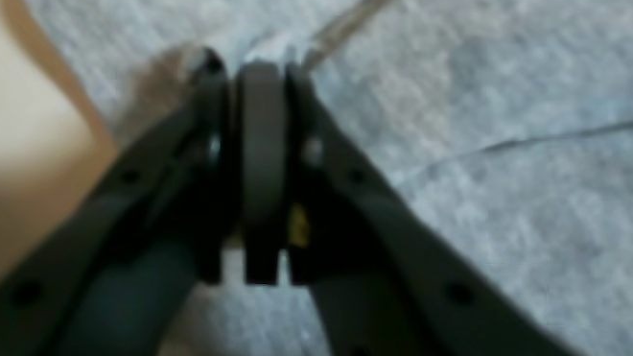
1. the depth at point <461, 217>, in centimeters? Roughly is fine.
15 centimeters
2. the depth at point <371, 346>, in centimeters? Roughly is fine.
8 centimeters
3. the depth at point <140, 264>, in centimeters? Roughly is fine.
8 centimeters
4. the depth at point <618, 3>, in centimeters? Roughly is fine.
12 centimeters
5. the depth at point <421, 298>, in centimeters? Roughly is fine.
7 centimeters
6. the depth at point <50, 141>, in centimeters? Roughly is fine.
15 centimeters
